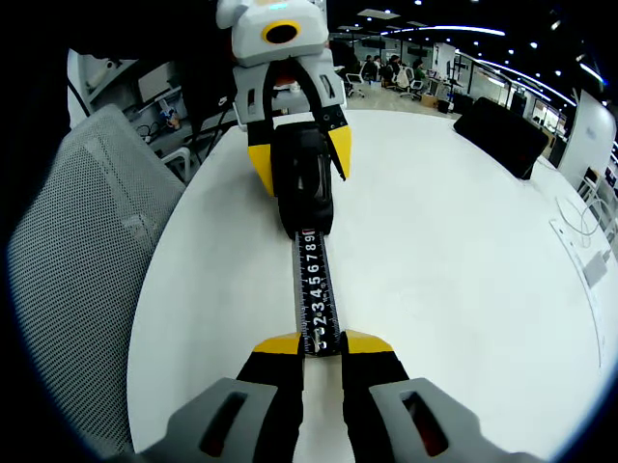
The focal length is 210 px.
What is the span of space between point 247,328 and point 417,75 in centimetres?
538.0

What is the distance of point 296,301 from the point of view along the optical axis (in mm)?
143

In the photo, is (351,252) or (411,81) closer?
(351,252)

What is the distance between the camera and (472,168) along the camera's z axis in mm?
259

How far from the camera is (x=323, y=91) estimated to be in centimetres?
14.4

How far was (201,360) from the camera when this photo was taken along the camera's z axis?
0.367 ft

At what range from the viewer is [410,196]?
0.693 ft

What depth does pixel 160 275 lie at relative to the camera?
0.161 meters

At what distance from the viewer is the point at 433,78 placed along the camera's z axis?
3054mm

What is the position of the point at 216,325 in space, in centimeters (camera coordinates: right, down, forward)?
(-7.5, 6.6, 13.1)

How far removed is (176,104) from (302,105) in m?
0.748

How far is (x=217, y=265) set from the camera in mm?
166

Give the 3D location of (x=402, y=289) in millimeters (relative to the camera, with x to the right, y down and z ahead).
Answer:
(65, 40, 142)

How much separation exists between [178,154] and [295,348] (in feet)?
3.975

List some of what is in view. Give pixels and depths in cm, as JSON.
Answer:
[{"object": "blade", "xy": [314, 299], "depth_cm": 13.2}, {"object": "case", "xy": [303, 177], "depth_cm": 14.5}]

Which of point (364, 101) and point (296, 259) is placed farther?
point (364, 101)

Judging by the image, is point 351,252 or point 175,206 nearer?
point 351,252

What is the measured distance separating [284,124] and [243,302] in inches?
5.78
